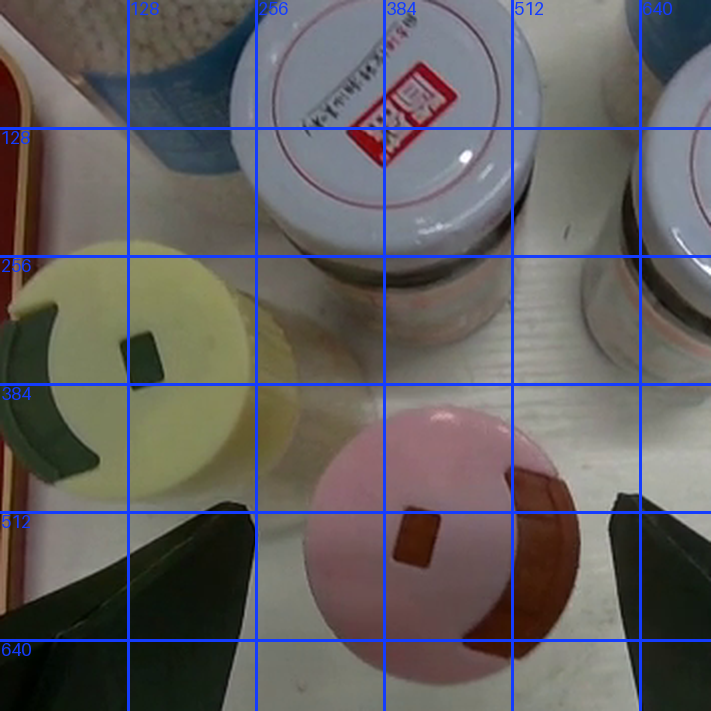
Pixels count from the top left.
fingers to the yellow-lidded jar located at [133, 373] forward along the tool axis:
0.01 m
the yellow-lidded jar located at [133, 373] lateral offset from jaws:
left by 0.05 m
